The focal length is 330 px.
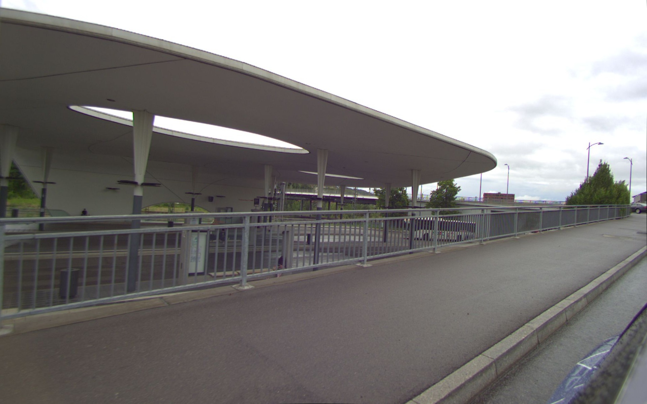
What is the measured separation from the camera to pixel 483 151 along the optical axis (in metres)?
20.4

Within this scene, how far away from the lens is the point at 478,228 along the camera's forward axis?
9255 mm

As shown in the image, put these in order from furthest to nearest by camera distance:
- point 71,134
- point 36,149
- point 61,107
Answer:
point 36,149, point 71,134, point 61,107

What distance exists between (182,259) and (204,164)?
2040 cm

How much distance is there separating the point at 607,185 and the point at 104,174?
47.9m

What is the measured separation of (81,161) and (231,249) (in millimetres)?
23965

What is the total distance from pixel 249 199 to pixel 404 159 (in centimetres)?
3334

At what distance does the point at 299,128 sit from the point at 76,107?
1133 centimetres

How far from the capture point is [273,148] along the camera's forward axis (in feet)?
81.5

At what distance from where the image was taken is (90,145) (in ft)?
80.2

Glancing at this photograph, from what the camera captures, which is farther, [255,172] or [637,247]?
[255,172]

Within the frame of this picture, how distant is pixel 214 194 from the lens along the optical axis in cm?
4679

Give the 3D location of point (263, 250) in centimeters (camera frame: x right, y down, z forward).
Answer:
(-432, 389, 2567)

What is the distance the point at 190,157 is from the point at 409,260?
1953 centimetres

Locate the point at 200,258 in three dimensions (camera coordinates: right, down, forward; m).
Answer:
(-5.15, 2.53, 14.53)

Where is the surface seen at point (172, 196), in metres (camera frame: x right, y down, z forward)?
(-18.94, -0.25, 43.26)

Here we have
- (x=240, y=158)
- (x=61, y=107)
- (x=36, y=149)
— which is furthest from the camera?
(x=36, y=149)

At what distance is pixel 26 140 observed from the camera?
77.7ft

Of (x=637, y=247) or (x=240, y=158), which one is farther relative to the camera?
(x=240, y=158)

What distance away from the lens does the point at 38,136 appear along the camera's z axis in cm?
2169

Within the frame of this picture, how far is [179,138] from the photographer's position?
71.6 ft

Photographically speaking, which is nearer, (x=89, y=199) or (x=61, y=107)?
(x=61, y=107)

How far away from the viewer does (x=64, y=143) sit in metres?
24.2
